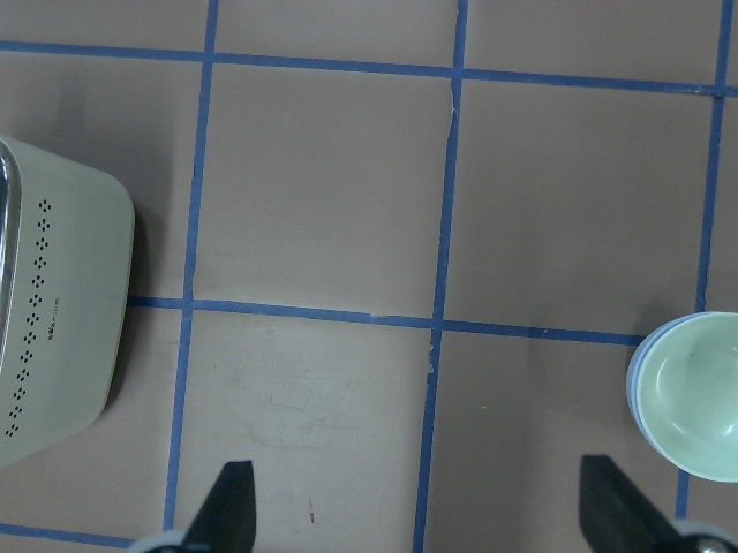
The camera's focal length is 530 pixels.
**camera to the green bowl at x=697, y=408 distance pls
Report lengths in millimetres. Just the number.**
483

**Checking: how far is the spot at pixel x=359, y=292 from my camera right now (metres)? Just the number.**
0.506

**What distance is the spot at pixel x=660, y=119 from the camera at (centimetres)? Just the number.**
49.6

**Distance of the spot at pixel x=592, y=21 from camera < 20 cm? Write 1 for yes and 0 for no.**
0

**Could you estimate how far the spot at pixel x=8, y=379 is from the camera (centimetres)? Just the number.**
36.0

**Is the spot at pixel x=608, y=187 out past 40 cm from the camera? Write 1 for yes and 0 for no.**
1

